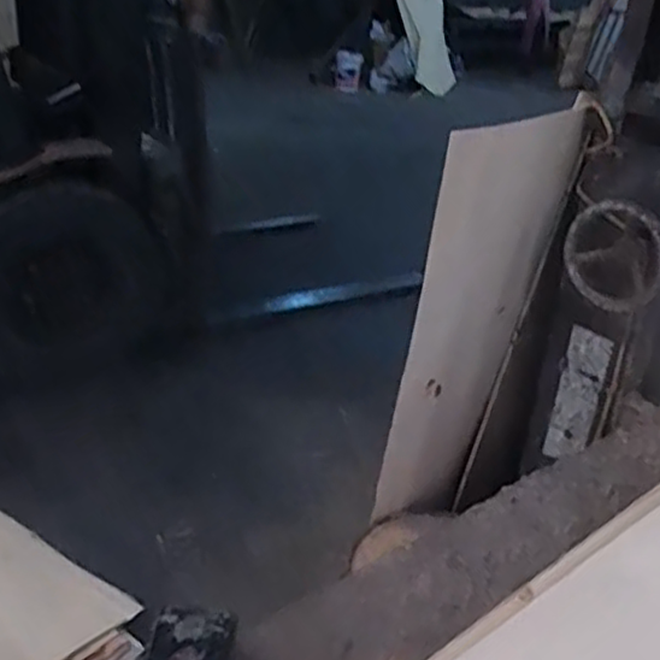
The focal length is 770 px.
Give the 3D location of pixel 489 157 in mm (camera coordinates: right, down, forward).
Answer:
(224, -242, 1071)

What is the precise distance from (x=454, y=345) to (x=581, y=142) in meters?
0.388

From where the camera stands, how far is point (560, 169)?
1206 mm

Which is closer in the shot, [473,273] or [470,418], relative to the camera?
[473,273]

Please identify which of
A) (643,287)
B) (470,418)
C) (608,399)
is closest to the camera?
(643,287)

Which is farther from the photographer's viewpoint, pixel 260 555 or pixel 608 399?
pixel 260 555

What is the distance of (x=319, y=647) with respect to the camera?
0.750 m

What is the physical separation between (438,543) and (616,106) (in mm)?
709

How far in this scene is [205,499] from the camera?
7.037 feet

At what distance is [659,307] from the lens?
3.899 ft

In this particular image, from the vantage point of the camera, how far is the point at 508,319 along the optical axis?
1378 mm

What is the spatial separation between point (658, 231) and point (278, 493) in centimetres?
134.6

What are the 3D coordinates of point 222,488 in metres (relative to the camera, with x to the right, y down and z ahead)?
(-0.303, 0.445, 2.191)

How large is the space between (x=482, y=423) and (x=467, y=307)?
351 millimetres

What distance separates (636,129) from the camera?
1148 millimetres

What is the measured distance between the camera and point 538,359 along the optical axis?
1409 mm

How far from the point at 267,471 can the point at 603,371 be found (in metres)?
1.178

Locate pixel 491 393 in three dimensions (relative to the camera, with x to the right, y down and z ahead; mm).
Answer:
(317, 123, 1502)

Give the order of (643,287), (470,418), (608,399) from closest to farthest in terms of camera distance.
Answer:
(643,287) → (608,399) → (470,418)

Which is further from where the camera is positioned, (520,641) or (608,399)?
(608,399)

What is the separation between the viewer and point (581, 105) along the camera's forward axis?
1.155 meters

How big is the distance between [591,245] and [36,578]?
95.1 centimetres

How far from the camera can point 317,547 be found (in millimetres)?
1957
